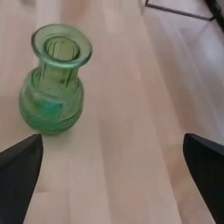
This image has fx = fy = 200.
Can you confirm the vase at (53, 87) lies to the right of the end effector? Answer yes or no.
no
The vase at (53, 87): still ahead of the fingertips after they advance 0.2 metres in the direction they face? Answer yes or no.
no
